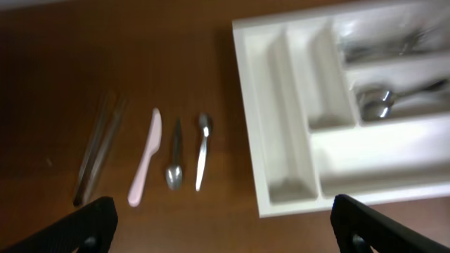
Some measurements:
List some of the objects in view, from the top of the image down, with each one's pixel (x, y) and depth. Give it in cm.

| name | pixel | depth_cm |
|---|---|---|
| metal spoon | [375, 103] | 39.6 |
| metal spoon | [205, 121] | 42.7 |
| white cutlery tray | [311, 144] | 35.3 |
| pink plastic knife | [152, 144] | 42.4 |
| metal chopstick | [92, 147] | 43.4 |
| metal spoon | [174, 173] | 40.6 |

